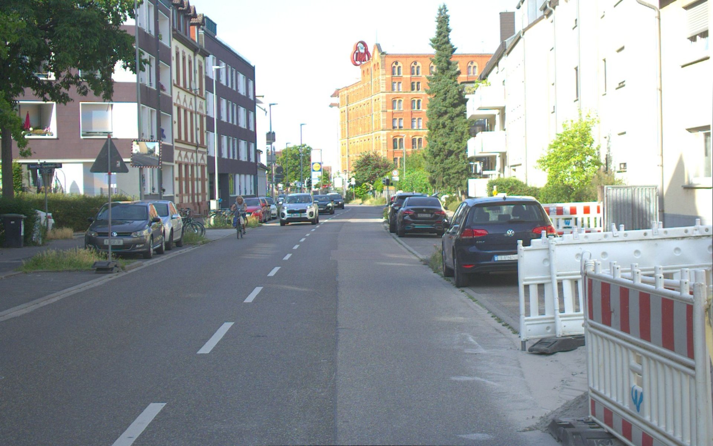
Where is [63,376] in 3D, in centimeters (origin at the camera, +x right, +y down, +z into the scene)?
(-252, 136, 1101)

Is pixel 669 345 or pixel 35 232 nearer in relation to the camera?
pixel 669 345

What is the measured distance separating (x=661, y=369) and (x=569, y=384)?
362 centimetres

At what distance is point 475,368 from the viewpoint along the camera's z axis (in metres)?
11.2

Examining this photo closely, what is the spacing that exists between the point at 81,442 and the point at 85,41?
37.6 metres

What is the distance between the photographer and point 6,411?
30.5 feet

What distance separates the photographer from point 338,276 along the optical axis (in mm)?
23453

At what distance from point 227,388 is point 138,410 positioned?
1.14 m

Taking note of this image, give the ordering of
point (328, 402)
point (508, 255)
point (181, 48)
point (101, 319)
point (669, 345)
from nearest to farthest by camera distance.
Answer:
1. point (669, 345)
2. point (328, 402)
3. point (101, 319)
4. point (508, 255)
5. point (181, 48)

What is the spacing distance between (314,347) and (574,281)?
2670 millimetres

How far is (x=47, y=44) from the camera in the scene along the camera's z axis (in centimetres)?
4310

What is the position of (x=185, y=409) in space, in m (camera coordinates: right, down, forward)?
(-1.22, 1.37, 9.18)

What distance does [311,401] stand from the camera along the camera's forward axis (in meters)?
9.48

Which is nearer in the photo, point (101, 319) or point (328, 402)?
point (328, 402)

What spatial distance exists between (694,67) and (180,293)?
14.5 meters

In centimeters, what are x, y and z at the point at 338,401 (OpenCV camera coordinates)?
(-11, 136, 952)

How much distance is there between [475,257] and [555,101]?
44.2 m

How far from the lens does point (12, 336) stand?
47.8 feet

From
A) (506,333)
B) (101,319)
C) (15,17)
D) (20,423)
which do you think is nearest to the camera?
(20,423)

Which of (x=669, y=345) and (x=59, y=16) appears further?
(x=59, y=16)

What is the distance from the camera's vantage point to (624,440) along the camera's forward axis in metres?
7.38

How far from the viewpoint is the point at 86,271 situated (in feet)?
85.9

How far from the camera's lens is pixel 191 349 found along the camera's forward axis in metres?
12.8
